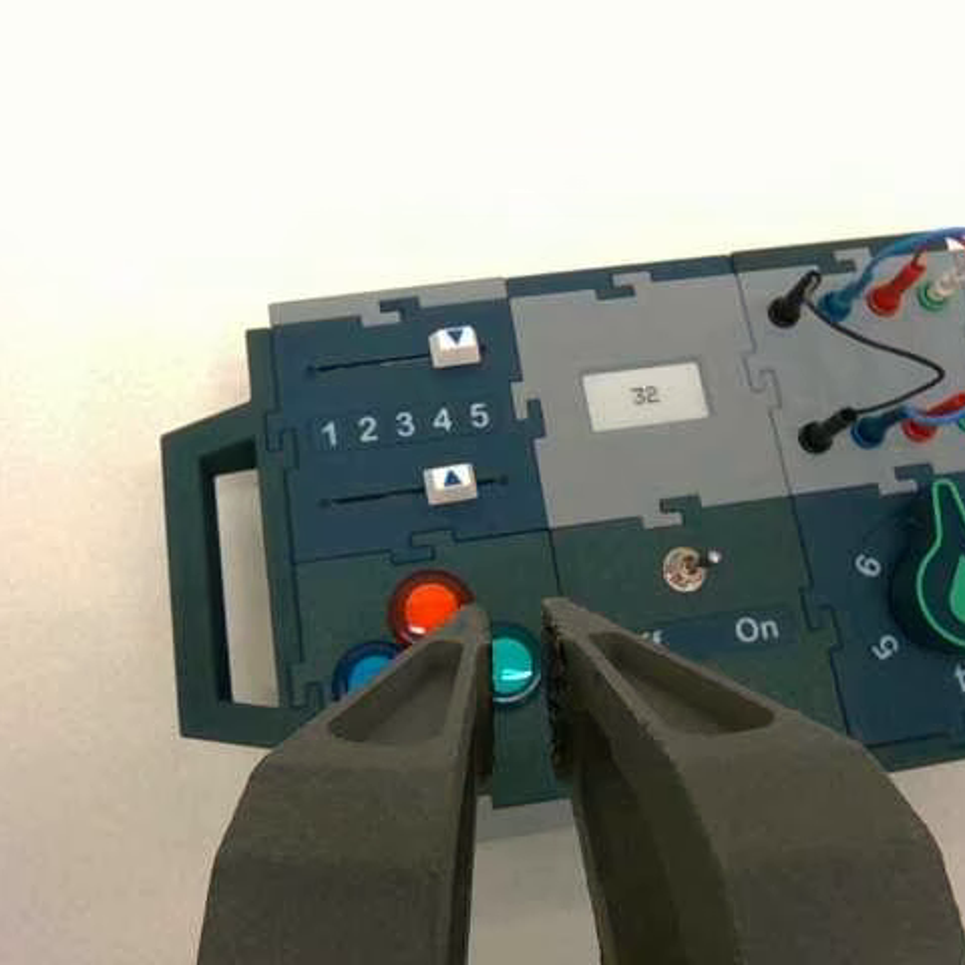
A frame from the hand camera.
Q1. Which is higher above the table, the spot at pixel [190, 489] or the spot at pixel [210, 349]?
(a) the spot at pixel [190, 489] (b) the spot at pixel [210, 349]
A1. (a)

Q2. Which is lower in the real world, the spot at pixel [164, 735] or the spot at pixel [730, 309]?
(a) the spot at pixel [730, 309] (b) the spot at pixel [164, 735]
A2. (b)

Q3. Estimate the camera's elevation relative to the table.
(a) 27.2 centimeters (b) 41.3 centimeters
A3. (b)

